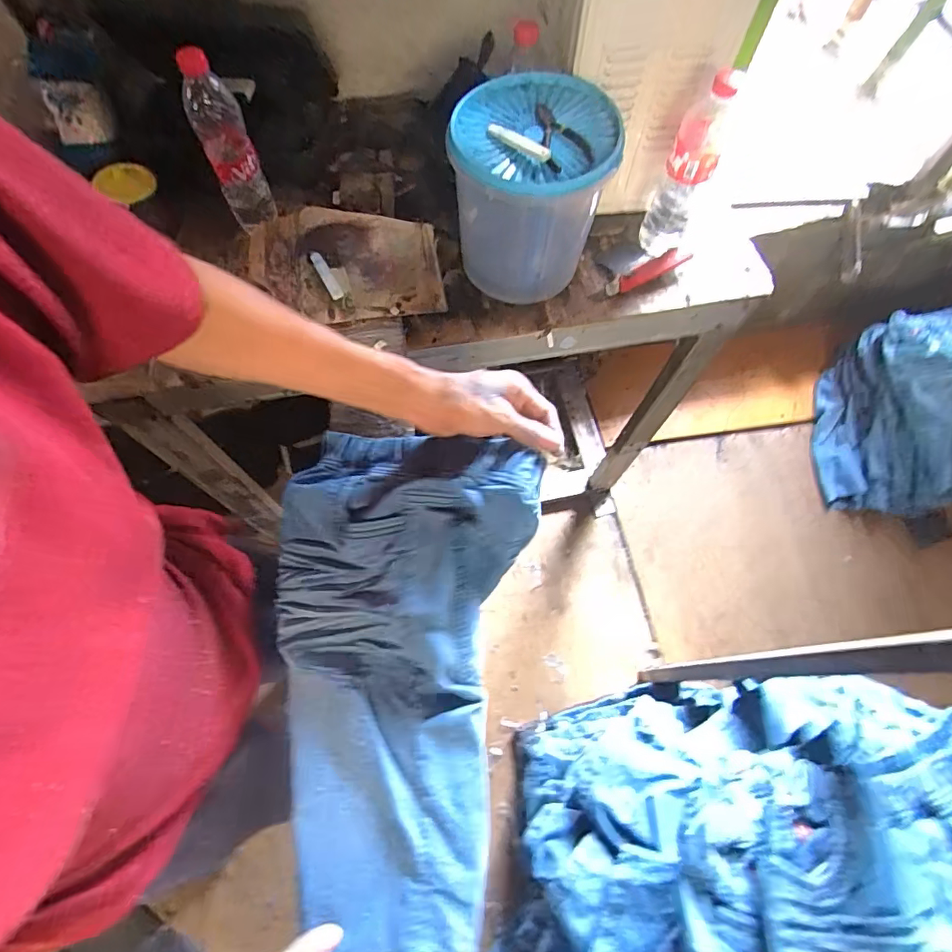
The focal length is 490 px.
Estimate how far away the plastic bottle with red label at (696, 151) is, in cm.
64.6
